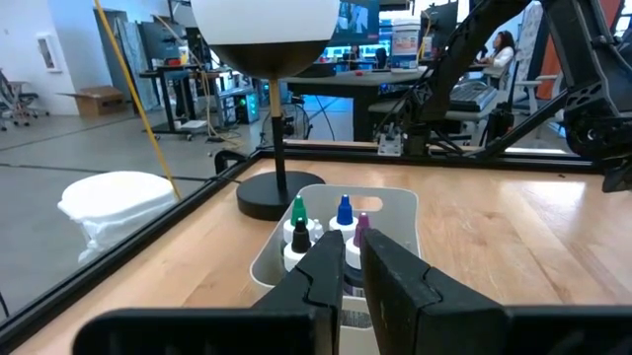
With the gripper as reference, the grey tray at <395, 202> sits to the right.
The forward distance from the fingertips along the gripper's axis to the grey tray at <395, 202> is twenty-five centimetres.
